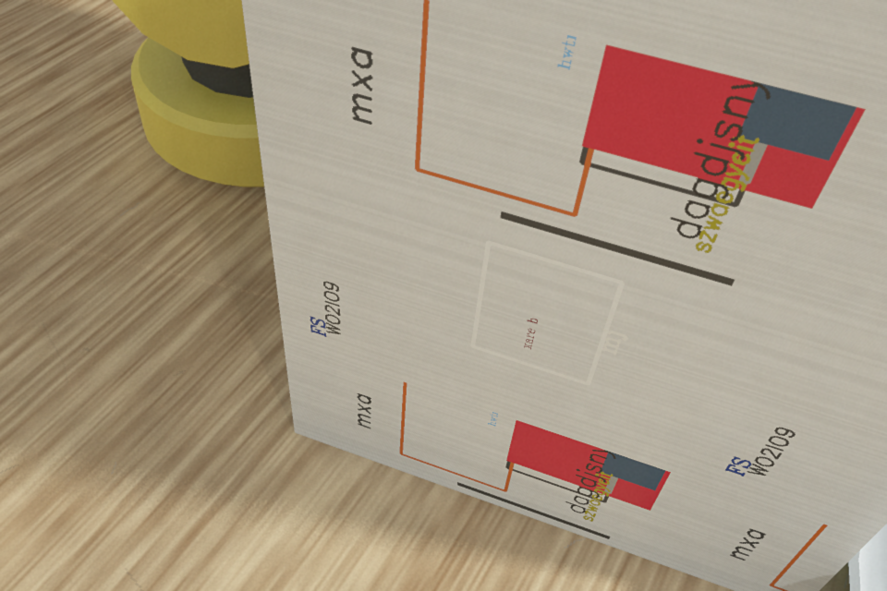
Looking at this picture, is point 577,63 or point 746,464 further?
point 746,464

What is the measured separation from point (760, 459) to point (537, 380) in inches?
2.41

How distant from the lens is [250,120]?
14.06 inches

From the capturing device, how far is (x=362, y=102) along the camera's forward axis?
180 millimetres

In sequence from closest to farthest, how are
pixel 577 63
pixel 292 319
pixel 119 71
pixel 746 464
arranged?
pixel 577 63 → pixel 746 464 → pixel 292 319 → pixel 119 71

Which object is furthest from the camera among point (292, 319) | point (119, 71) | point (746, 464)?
point (119, 71)

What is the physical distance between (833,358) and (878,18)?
80 millimetres

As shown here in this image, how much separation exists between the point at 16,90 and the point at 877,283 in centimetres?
40.4

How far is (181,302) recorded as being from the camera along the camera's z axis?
333 mm

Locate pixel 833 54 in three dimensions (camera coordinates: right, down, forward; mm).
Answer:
(65, -40, 138)

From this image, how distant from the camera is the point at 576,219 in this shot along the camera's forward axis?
18.2 centimetres

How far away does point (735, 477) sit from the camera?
8.91 inches

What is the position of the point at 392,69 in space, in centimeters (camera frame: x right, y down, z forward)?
(-1.1, -4.6, 17.1)

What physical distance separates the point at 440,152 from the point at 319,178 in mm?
35

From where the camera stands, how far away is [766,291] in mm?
178

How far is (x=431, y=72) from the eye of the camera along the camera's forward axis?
16.8cm

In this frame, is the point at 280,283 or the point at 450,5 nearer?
the point at 450,5

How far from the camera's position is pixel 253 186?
1.231ft

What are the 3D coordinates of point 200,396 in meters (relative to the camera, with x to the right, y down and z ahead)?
(-0.089, 0.037, 0.304)

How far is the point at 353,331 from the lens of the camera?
24.0cm

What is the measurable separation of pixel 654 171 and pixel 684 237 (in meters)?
0.018

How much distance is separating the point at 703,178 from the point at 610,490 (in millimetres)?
121

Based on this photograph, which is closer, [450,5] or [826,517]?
[450,5]
